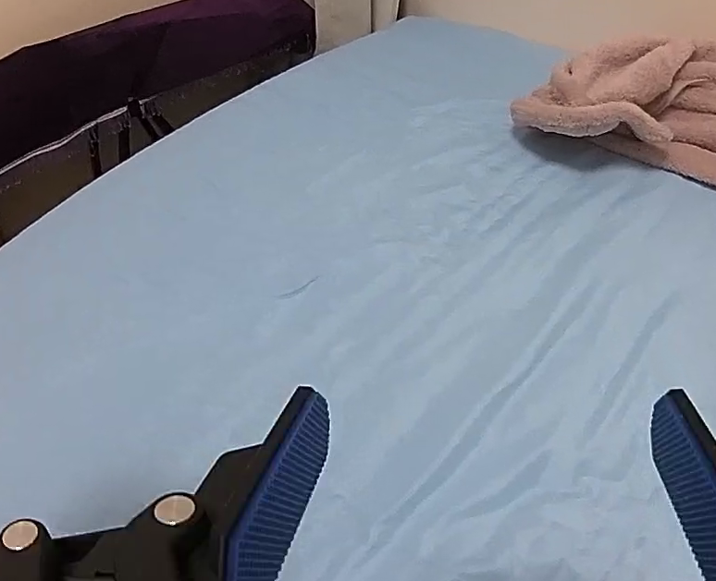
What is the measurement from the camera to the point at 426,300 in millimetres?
609

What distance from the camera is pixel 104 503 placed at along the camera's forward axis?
1.619ft

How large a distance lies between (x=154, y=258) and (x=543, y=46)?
83.6 centimetres

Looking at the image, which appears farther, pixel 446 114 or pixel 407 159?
pixel 446 114

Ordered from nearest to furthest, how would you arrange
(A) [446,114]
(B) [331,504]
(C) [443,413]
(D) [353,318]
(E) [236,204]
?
(B) [331,504] → (C) [443,413] → (D) [353,318] → (E) [236,204] → (A) [446,114]

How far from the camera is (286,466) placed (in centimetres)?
10.4

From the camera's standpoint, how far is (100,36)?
0.971 m

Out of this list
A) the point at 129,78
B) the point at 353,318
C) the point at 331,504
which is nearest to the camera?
the point at 331,504

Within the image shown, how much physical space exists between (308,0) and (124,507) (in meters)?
1.159

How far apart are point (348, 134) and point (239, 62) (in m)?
0.465

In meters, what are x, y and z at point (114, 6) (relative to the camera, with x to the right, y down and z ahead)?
(-0.630, -0.654, 1.169)

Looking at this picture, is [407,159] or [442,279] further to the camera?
[407,159]

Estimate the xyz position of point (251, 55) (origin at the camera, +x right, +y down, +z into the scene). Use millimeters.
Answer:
(-255, -505, 1167)

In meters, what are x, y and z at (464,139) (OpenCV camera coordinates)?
(0.155, -0.224, 0.812)

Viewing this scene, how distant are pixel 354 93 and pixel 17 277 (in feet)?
2.097

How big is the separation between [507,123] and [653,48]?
0.256 meters

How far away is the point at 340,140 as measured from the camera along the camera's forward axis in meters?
0.850

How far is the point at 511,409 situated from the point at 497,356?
0.063m

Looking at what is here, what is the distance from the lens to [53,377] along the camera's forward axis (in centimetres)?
60.7

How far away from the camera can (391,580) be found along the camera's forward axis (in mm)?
416

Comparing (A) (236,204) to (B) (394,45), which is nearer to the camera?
(A) (236,204)

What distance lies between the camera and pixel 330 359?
0.573 metres

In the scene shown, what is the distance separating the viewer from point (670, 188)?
2.234ft
